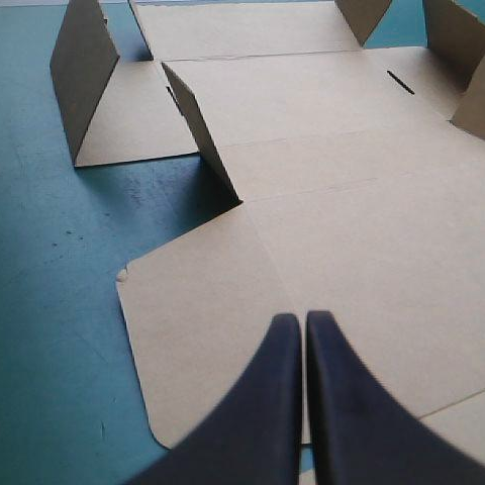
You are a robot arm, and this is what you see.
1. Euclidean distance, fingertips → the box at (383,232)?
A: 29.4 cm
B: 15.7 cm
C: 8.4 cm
A
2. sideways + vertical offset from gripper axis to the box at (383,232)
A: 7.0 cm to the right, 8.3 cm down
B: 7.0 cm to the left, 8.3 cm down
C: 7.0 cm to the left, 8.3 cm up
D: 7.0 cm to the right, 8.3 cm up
A
